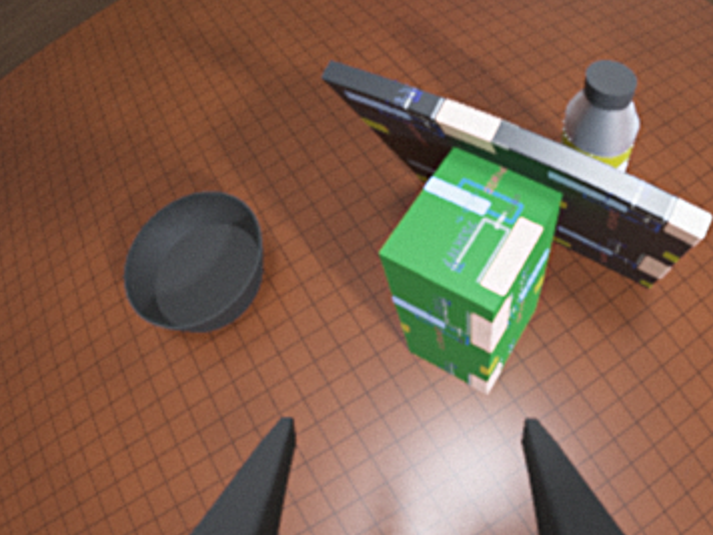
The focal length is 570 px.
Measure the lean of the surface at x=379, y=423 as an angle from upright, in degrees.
90
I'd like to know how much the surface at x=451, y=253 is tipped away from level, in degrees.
0
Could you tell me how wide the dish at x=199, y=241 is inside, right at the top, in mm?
103
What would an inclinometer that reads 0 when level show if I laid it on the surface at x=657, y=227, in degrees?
69
